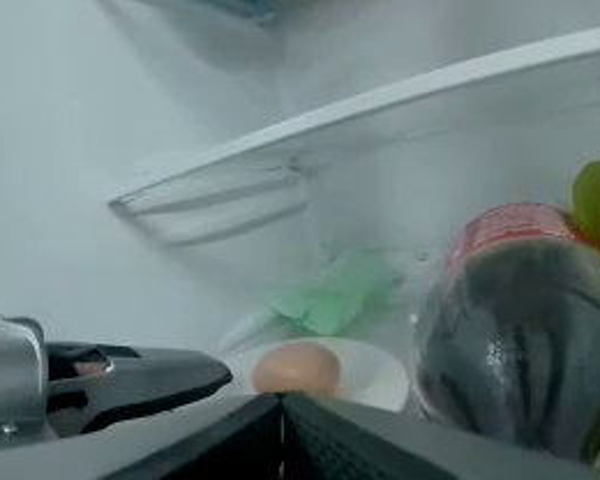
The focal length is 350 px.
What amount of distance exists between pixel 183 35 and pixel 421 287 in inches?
15.06

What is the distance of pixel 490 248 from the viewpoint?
148 millimetres

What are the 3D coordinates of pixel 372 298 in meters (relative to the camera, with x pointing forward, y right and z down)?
(0.369, 0.078, 0.063)

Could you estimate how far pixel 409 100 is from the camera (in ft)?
0.40

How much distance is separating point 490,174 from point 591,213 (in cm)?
16.4

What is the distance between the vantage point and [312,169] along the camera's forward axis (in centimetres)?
46.2

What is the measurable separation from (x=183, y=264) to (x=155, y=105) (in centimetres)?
14.2

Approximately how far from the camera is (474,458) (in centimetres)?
6.7

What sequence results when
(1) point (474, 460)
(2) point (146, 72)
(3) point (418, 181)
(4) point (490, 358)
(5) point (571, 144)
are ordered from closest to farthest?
(1) point (474, 460)
(4) point (490, 358)
(2) point (146, 72)
(5) point (571, 144)
(3) point (418, 181)

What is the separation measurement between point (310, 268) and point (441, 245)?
17.0cm

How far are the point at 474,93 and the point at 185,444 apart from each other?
404 millimetres

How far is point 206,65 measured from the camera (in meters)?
0.33

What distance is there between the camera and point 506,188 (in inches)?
14.15

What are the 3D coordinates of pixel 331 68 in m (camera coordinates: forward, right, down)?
(0.410, 0.040, -0.215)

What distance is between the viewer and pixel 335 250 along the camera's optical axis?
1.579 ft

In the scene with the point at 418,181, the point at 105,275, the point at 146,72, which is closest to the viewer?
the point at 105,275

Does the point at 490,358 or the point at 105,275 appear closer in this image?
the point at 490,358

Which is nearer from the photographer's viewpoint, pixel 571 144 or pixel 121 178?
pixel 121 178

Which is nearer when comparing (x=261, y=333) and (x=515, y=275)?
(x=515, y=275)

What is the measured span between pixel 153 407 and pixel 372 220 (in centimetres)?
36.0

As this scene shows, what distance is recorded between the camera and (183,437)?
77mm

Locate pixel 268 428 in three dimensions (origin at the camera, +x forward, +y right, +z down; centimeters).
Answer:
(9.7, -0.9, 5.6)

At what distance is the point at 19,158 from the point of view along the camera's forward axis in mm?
182
